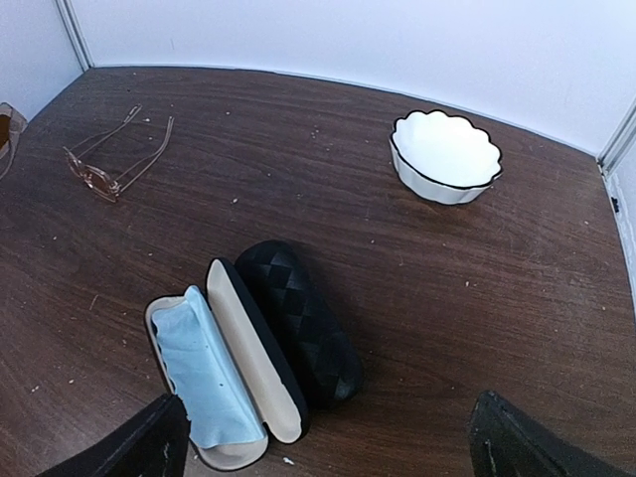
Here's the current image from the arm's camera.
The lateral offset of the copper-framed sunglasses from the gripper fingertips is 28.7 centimetres to the left.
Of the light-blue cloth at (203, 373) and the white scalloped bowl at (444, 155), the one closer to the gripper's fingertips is the light-blue cloth.
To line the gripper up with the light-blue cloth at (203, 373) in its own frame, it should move 10.2 centimetres to the left and 11.9 centimetres down.
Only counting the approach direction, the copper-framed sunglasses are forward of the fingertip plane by 29.7 centimetres.
